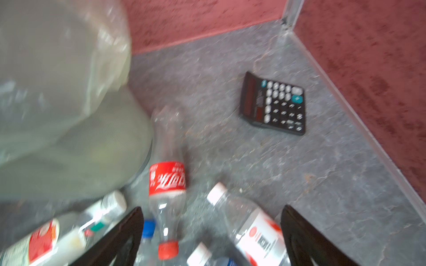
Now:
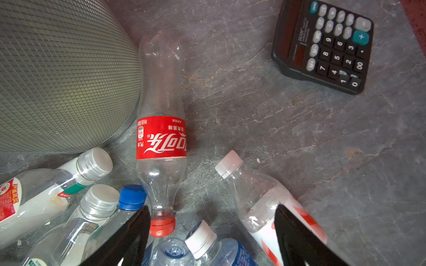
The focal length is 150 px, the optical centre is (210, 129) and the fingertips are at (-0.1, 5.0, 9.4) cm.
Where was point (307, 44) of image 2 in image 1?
[263, 106]
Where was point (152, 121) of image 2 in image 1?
[161, 166]
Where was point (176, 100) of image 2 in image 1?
[177, 149]
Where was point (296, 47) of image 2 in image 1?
[256, 108]
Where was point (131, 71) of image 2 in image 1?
[144, 131]
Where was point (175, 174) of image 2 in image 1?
[177, 207]
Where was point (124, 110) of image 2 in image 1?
[139, 159]
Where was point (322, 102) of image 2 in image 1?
[280, 142]
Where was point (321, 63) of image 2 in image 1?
[273, 117]
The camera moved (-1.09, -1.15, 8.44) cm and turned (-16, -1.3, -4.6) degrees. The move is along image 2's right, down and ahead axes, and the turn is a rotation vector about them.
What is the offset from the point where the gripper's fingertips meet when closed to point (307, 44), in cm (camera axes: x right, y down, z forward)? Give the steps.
Same point in image 1: (263, 106)
Lens distortion: small
With the camera's turn undone = (263, 106) rotated by (16, 1.3, 4.6) degrees = (275, 65)
Parallax in x = 275 - 307 = -32 px
Pixels from centre = 275 - 210 = 65 px
Depth = (focal length * move right - pixels from centre * move ahead) / parallax = (150 * (-1.09) - 65 * 8.44) / (-32) = (-163.5 - 548.6) / (-32) = -712.1 / (-32) = 22.3 cm
Right of the camera ≈ 14.5 cm
Down from the camera ≈ -11.8 cm
From the fingertips = (right, down, depth) - fingertips = (14.5, -11.8, 22.3) - (-0.1, 5.0, 9.4) = (14.6, -16.8, 12.9) cm
Between the fingers? no
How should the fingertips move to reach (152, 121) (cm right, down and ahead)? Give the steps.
Same point in image 1: (161, 166)
Lens distortion: small
With the camera's turn undone = (161, 166) rotated by (16, 1.3, 4.6) degrees = (165, 120)
Parallax in x = 165 - 152 = 13 px
Pixels from centre = 165 - 210 = -45 px
Depth = (focal length * move right - pixels from centre * move ahead) / parallax = (150 * (-1.09) - (-45) * 8.44) / 13 = (-163.5 - (-379.8)) / 13 = 216.3 / 13 = 16.6 cm
Right of the camera = (x - centre x) * depth / focal length = (152 - 210) * 16.6 / 150 = -6.4 cm
Down from the camera = (y - centre y) * depth / focal length = (121 - 129) * 16.6 / 150 = -0.9 cm
From the fingertips = (right, down, depth) - fingertips = (-6.4, -0.9, 16.6) - (-0.1, 5.0, 9.4) = (-6.3, -5.9, 7.2) cm
Between the fingers? no
